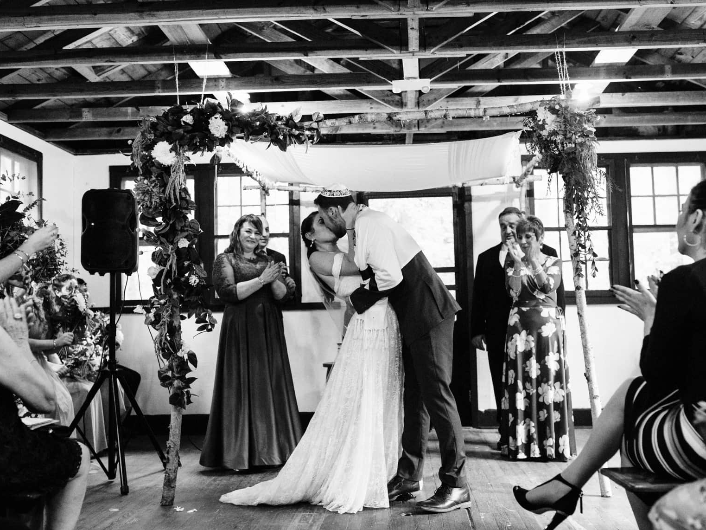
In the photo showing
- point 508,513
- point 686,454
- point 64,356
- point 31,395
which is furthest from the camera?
point 64,356

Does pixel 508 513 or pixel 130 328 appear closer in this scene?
pixel 508 513

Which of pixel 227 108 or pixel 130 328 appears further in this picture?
pixel 130 328

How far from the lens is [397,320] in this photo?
3.86 m

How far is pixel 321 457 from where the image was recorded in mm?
3787

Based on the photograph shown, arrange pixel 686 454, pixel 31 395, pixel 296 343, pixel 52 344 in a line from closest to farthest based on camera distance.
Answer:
1. pixel 686 454
2. pixel 31 395
3. pixel 52 344
4. pixel 296 343

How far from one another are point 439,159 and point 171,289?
2579mm

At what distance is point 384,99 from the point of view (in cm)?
583

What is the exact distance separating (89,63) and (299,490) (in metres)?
3.28

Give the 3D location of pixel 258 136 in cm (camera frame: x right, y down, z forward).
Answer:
(-56, -76, 402)

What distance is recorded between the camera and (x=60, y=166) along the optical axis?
6.81m

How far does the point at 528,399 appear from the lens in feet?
16.5

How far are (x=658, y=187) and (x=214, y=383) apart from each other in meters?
4.71

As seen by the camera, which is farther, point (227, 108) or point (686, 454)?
point (227, 108)

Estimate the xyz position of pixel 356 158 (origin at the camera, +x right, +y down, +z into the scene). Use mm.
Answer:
(31, -868, 5494)

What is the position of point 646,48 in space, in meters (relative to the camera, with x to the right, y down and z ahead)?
(2.48, -1.83, 5.62)

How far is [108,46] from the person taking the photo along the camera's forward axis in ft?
18.0

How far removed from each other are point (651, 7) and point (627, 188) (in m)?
2.68

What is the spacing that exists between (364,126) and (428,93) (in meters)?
0.71

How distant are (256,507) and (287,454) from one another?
1059 millimetres

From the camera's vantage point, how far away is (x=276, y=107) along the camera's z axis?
5.60 meters

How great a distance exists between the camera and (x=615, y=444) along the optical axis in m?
2.30

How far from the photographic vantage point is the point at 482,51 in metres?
4.71
